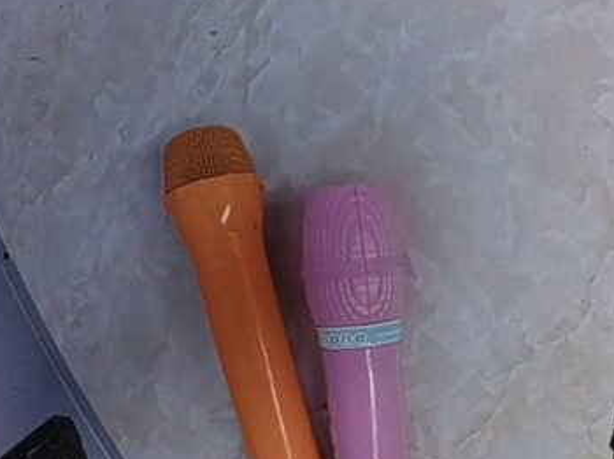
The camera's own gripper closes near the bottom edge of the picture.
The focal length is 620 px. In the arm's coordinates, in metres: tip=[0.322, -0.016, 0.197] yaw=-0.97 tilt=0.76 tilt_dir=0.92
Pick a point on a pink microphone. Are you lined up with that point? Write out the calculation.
Pink microphone: at (358, 275)
Spot straight below the gripper: (470, 356)
Error right in the picture ≈ -0.039 m
Error up in the picture ≈ 0.038 m
Picture right, in the arm's axes = (cos(yaw), sin(yaw)) = (cos(-0.97), sin(-0.97)) = (0.565, -0.825)
Picture up, in the arm's axes = (-sin(yaw), cos(yaw)) = (0.825, 0.565)
Move = error right × picture right + error up × picture up = -0.039 × (0.565, -0.825) + 0.038 × (0.825, 0.565) = (0.009, 0.054) m
New position = tip + move = (0.322, -0.016) + (0.009, 0.054) = (0.331, 0.038) m
Distance to move = √(0.009² + 0.054²) = 0.055 m
Lined up (within 0.02 m)? 0.055 ≥ 0.02, so no
